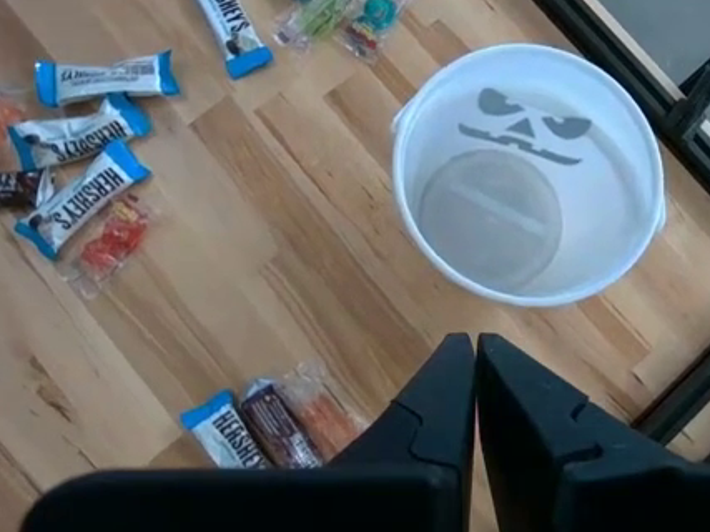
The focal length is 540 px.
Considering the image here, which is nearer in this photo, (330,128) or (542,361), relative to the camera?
(542,361)

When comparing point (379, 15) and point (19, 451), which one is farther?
point (379, 15)

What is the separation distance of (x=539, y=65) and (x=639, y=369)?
23.0cm

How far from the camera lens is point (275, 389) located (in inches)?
14.98

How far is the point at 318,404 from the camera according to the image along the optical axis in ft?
1.245

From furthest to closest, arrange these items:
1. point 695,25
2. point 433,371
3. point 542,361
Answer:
point 695,25 > point 542,361 > point 433,371

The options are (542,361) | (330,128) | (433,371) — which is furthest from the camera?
(330,128)

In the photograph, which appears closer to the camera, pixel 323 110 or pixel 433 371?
pixel 433 371

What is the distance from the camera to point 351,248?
0.396m

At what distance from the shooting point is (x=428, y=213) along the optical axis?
1.301 ft

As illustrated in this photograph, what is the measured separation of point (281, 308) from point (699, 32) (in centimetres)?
148.4

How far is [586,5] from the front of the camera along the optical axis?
40.2 cm

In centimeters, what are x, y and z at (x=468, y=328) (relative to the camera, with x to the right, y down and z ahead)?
(8.2, 4.5, 38.3)

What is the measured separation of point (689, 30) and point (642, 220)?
4.587 feet

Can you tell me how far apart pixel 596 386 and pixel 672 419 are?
5.5cm

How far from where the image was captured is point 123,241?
15.84 inches

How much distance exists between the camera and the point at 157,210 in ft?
1.336

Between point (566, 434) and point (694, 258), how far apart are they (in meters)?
0.397

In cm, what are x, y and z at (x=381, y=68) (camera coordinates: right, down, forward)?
(2.2, -15.2, 41.6)

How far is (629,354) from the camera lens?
37.4 cm

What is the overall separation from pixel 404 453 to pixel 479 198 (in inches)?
13.96

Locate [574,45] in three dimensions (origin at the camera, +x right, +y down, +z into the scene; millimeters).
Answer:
(176, -177, 411)

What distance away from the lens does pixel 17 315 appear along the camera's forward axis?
15.77 inches
